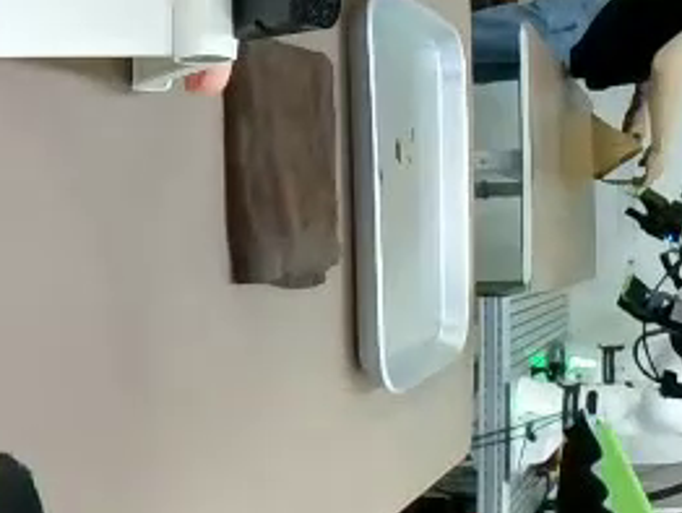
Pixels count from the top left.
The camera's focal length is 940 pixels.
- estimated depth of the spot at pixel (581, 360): 310.0 cm
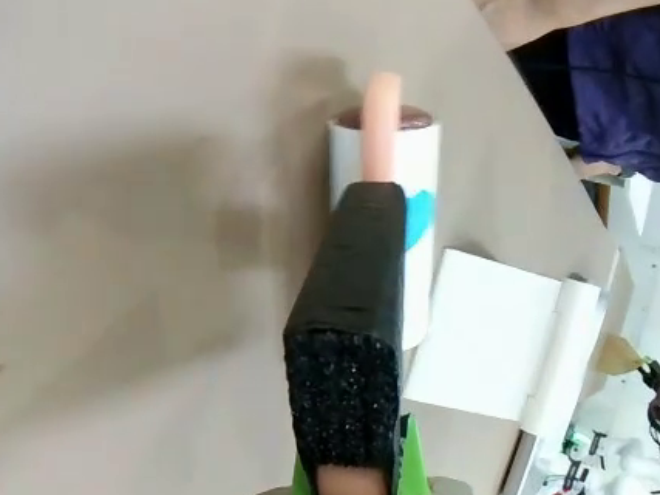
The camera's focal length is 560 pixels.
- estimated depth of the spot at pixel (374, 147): 19.4 cm
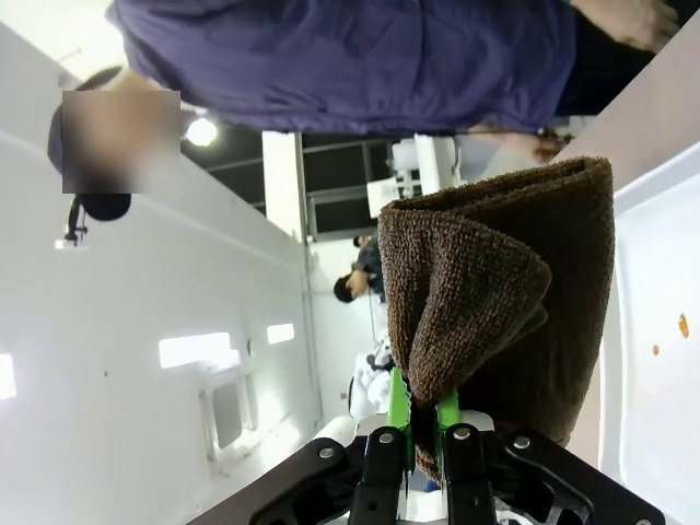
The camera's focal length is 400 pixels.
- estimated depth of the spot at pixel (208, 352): 293.1 cm
